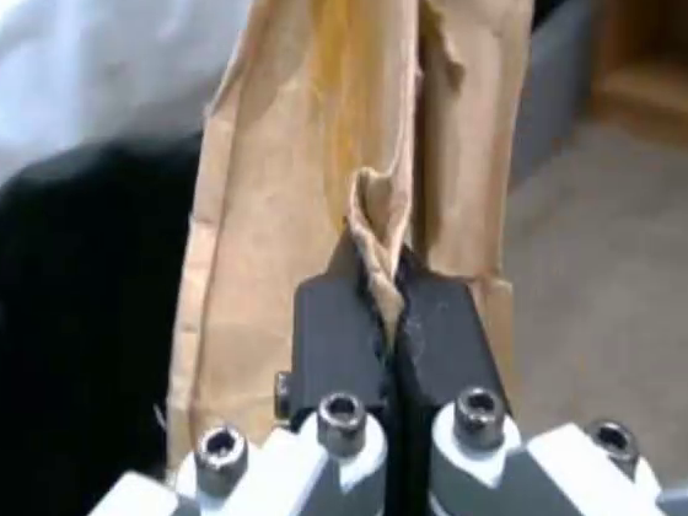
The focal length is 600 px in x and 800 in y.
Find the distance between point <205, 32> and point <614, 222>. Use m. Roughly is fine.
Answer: 0.72 meters
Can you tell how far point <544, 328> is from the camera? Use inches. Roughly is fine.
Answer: 34 inches
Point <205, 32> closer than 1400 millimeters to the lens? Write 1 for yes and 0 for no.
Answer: 1
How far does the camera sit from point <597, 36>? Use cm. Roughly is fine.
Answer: 121 centimeters
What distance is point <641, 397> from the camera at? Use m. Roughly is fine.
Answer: 0.77 meters
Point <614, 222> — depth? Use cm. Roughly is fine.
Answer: 102 centimeters
